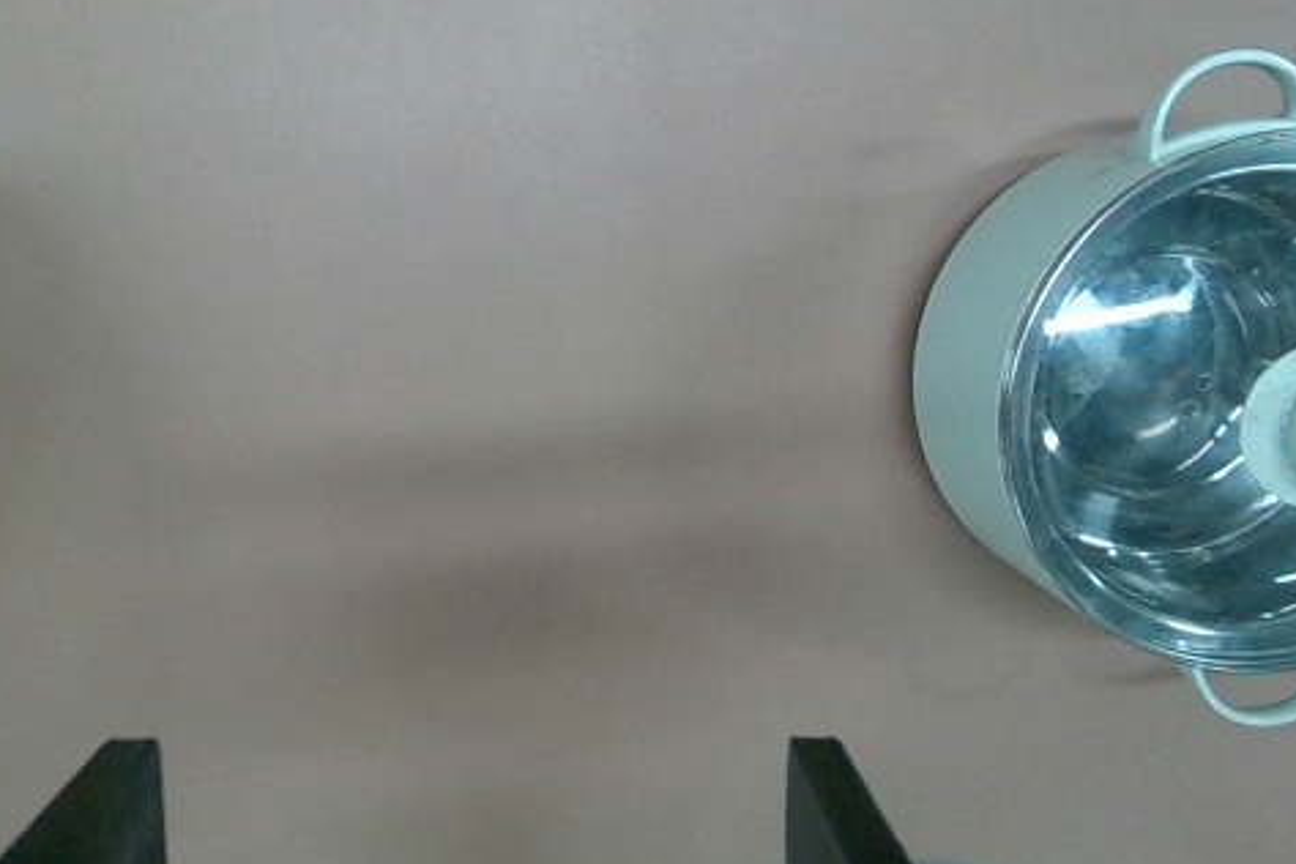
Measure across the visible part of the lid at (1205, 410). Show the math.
Actual size ≈ 23.3 cm
Endpoints: (1205, 149), (1205, 663)
Size in the image = 663 − 149 = 514 px
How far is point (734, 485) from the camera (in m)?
0.594
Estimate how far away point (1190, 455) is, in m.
0.565
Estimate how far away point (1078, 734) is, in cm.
61.5
